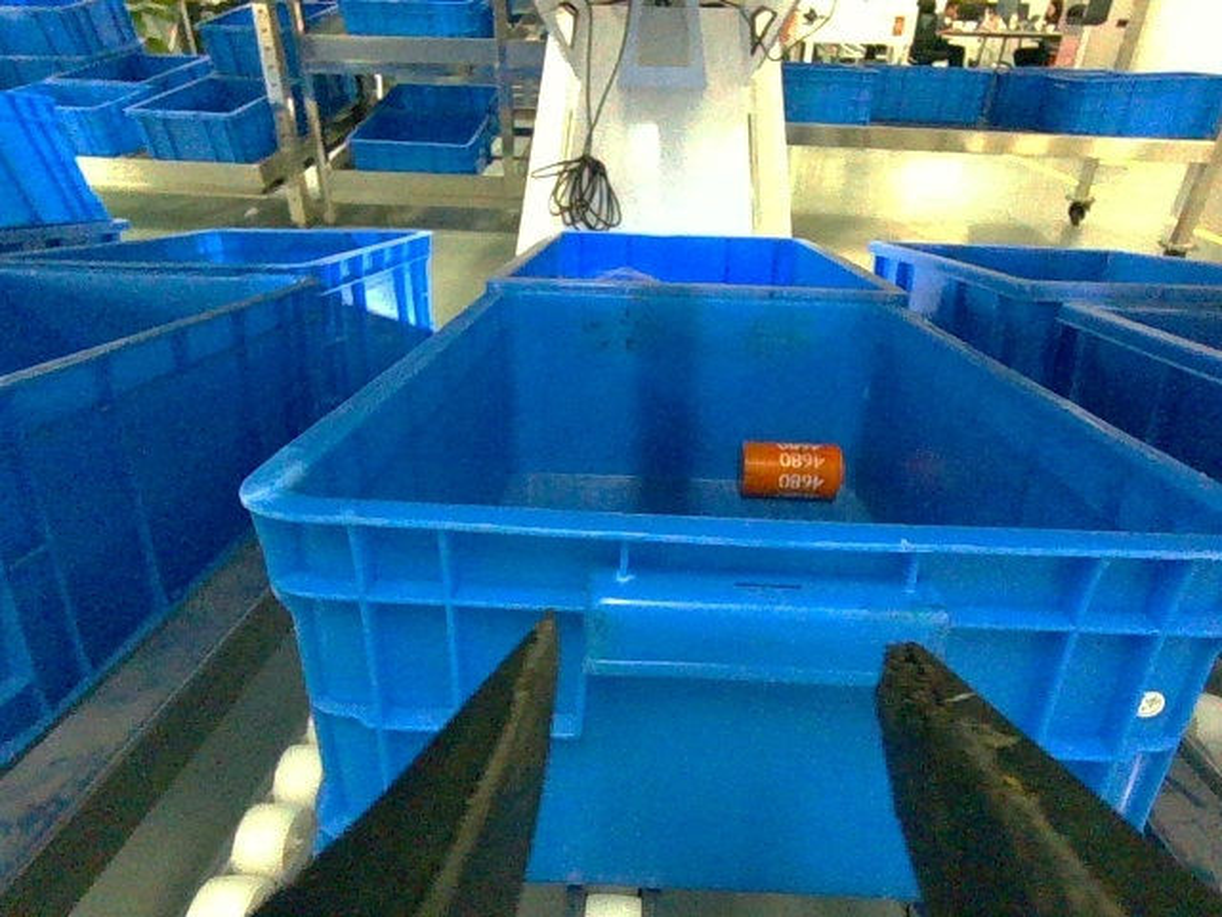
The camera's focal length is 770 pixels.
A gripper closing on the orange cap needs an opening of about 42 millimeters.
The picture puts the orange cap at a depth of 599 millimeters.
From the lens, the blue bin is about 221 millimeters away.
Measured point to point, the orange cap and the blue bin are 400 millimeters apart.
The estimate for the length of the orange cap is 80 millimeters.
